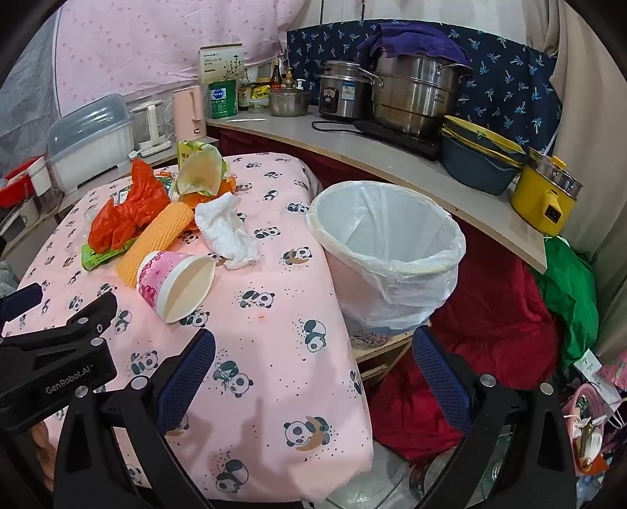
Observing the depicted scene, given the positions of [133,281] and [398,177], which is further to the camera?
[398,177]

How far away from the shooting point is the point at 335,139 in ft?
2.017

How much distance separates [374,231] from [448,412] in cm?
46.3

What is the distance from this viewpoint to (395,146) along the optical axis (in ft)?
2.058

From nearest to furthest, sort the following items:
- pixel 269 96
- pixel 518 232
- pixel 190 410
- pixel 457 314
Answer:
pixel 190 410 → pixel 518 232 → pixel 457 314 → pixel 269 96

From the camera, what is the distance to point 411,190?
16.96 inches

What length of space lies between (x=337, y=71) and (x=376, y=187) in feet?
2.061

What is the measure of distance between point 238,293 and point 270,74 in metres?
1.421

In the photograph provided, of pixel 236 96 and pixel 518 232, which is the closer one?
pixel 518 232

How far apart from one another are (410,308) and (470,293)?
351 mm

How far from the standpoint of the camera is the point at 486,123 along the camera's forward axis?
2.127ft

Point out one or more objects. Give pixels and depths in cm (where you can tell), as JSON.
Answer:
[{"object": "cup", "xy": [176, 282], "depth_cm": 21.3}, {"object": "yellow pot", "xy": [545, 200]}, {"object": "white bag", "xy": [388, 251], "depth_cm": 51.9}, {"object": "curved counter", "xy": [353, 153], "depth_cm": 53.2}]

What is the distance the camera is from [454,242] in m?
0.321

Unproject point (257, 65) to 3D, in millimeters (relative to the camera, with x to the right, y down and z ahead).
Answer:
(-336, -1148, 1031)

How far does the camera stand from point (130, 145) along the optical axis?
0.663 metres

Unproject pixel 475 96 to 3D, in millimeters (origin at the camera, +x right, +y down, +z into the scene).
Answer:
(621, -649, 615)

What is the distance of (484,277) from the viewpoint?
0.482m

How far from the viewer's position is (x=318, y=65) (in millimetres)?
994
